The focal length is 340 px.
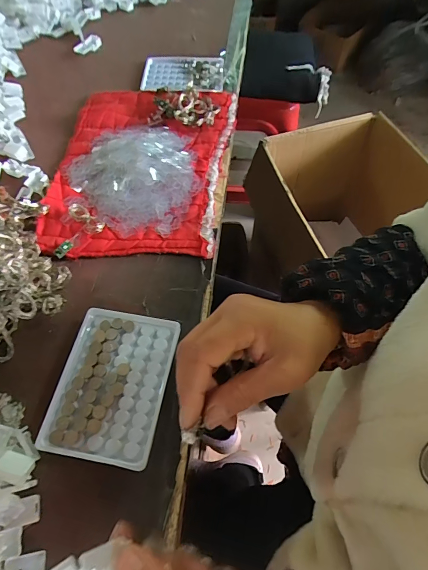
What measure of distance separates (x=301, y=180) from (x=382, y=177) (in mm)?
312

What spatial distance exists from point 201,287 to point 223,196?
0.449 ft

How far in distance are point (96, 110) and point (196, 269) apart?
30.9 cm

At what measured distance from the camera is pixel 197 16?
0.688 meters

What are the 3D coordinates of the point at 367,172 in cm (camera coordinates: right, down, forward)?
(48.4, -35.5, 107.4)

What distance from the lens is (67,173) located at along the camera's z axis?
452 mm

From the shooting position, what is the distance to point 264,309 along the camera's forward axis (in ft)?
0.749

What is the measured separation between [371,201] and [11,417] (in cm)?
125.0

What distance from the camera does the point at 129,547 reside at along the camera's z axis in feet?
0.632

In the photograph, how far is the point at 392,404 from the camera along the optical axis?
0.227 m

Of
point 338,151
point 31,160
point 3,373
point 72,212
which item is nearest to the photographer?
point 3,373

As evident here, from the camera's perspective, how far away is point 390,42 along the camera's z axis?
1666 millimetres

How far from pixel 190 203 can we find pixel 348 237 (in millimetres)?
875

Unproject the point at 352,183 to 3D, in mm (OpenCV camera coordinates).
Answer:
(450, -331, 1104)

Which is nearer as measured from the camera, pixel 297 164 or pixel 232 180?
pixel 297 164

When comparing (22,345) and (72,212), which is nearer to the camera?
(22,345)

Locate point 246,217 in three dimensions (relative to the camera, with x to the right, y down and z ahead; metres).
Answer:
(0.126, -0.261, 1.320)

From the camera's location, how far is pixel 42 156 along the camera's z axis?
1.589ft

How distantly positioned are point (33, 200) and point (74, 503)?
0.336 m

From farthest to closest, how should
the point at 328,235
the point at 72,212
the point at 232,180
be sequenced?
the point at 232,180, the point at 328,235, the point at 72,212

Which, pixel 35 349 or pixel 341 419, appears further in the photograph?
pixel 35 349

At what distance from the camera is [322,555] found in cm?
34.0

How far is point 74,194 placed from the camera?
435 millimetres
